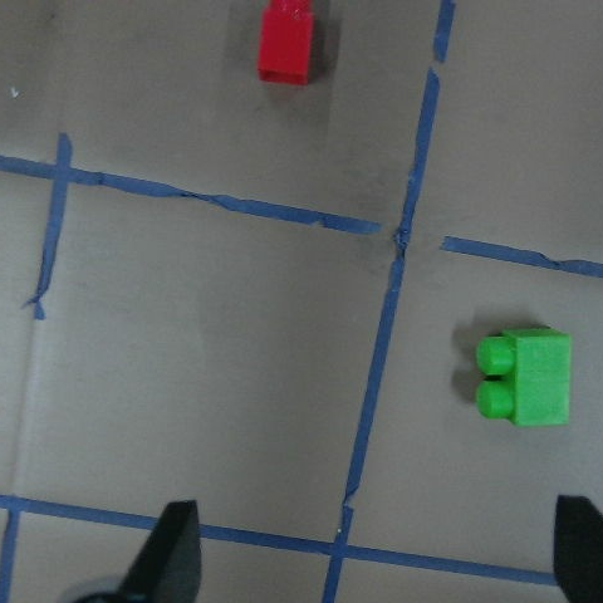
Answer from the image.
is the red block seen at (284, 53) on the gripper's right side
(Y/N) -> N
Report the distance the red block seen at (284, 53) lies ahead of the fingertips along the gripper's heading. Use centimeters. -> The red block seen at (284, 53) is 22.3 centimeters ahead.
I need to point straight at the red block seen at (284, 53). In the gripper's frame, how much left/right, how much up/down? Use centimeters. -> To center the red block seen at (284, 53) on the tool axis, the gripper moves 4.1 centimeters left and 18.8 centimeters up.
